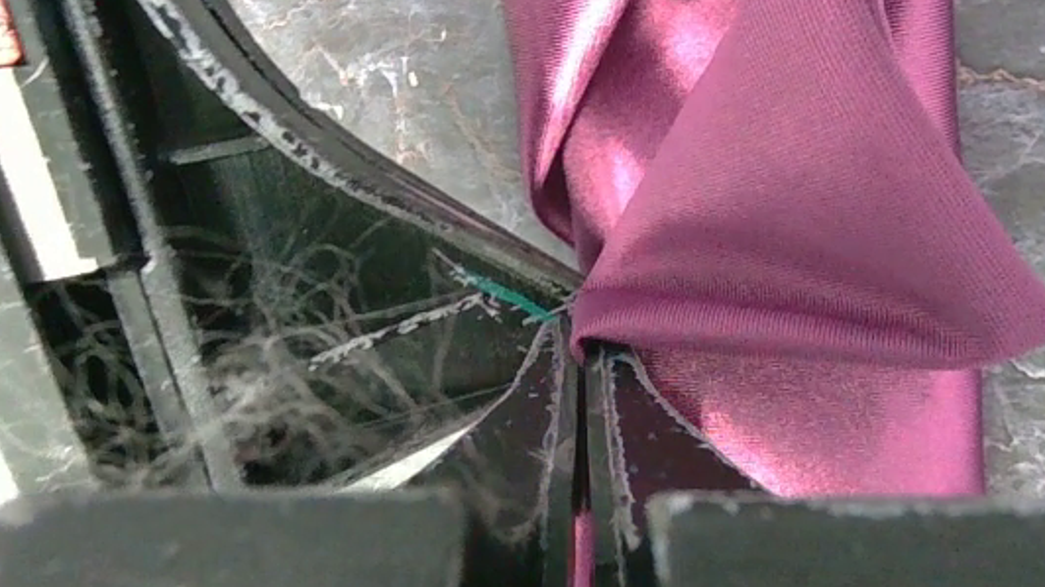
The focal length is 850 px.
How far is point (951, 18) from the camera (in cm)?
13.4
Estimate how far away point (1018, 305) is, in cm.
12.4
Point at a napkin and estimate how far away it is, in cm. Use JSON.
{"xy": [788, 163], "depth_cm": 12.8}
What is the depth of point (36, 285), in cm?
11.3
